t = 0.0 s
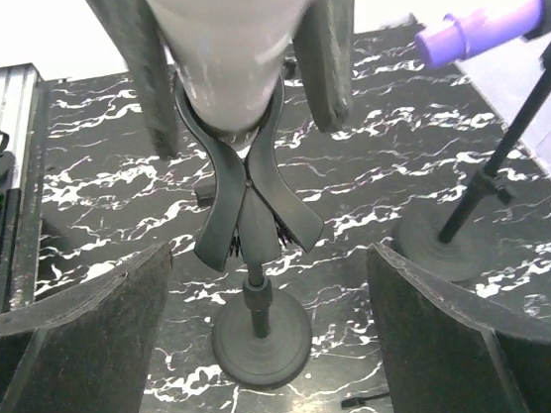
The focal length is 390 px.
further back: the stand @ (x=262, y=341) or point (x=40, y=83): Point (x=40, y=83).
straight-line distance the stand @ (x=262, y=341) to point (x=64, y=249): 0.28 meters.
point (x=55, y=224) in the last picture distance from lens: 0.51 meters.
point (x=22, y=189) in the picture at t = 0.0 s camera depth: 0.55 meters.
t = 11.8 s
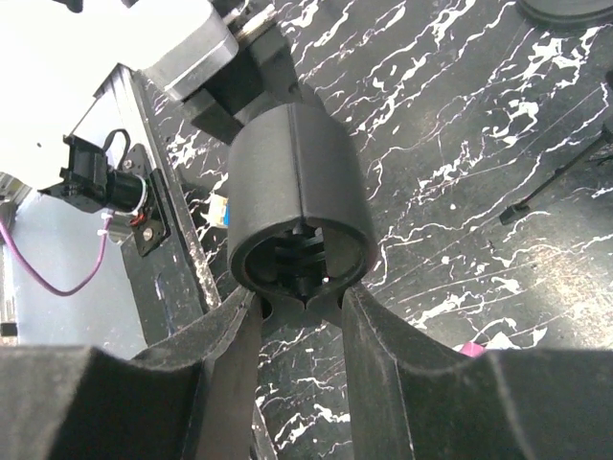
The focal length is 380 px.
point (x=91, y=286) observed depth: 0.65 meters.
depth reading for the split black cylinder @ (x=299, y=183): 0.09 meters.
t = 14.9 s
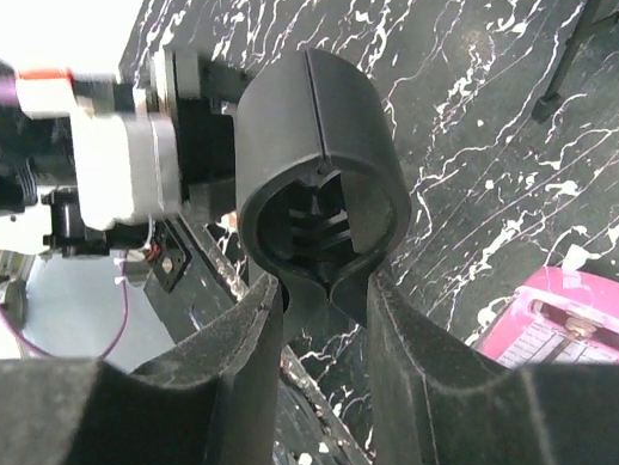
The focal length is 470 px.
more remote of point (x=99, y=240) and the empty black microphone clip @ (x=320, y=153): Point (x=99, y=240).
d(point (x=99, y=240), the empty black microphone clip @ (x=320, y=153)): 0.55 meters.
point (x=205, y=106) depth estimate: 0.25 meters.
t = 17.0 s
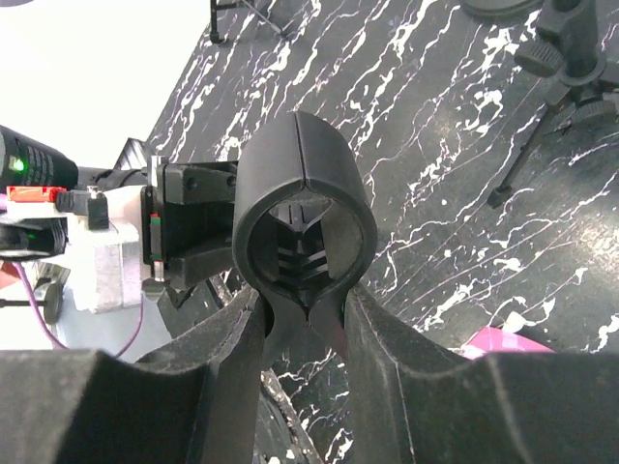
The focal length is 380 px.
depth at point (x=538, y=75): 0.19 meters.
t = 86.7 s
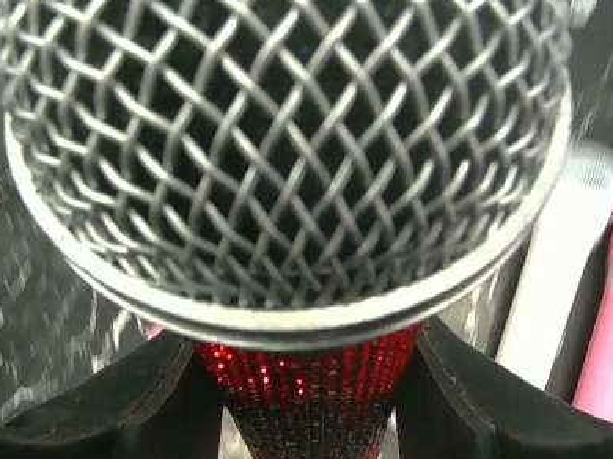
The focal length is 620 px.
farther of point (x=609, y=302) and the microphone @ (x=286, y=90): Point (x=609, y=302).
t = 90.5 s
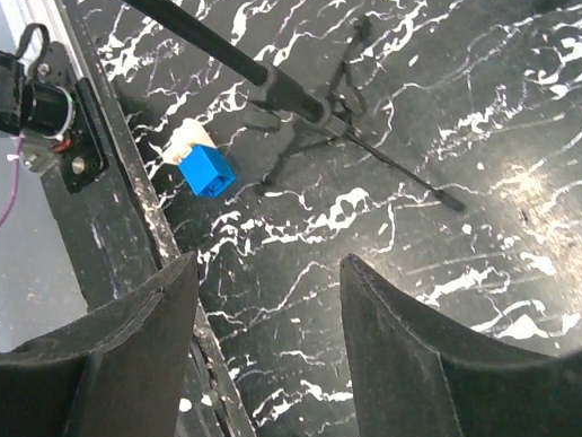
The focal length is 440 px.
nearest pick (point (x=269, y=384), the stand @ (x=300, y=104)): The stand @ (x=300, y=104).
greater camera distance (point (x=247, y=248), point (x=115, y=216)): Point (x=115, y=216).
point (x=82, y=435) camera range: 0.06 meters.
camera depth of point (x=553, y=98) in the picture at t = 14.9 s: 0.31 meters.
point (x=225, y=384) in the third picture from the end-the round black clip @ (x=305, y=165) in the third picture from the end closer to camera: Point (x=225, y=384) in the third picture from the end.
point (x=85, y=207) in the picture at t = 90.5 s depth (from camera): 0.53 meters.
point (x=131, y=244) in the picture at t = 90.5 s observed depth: 0.50 meters.
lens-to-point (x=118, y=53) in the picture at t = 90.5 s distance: 0.51 meters.
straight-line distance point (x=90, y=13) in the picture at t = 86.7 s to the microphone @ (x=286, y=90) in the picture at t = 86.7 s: 0.02 meters.
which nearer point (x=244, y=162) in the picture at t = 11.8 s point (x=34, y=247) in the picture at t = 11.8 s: Point (x=244, y=162) in the picture at t = 11.8 s.
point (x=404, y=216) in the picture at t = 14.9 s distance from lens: 0.11 meters.
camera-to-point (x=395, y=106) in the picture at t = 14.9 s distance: 0.41 meters.
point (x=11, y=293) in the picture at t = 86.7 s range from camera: 0.42 meters.
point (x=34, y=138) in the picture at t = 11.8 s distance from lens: 0.44 meters.
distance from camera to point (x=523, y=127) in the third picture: 0.33 meters.
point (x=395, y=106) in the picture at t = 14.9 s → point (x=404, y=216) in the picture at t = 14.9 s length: 0.32 meters.
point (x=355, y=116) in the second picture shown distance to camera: 0.42 meters.
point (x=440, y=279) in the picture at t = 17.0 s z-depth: 0.35 meters.
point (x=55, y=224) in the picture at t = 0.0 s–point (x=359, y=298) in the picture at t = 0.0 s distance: 0.40 meters.
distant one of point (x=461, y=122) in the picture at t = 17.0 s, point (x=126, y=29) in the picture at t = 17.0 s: Point (x=126, y=29) in the picture at t = 17.0 s.
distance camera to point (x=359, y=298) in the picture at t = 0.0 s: 0.46 meters.
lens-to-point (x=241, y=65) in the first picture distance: 0.09 meters.
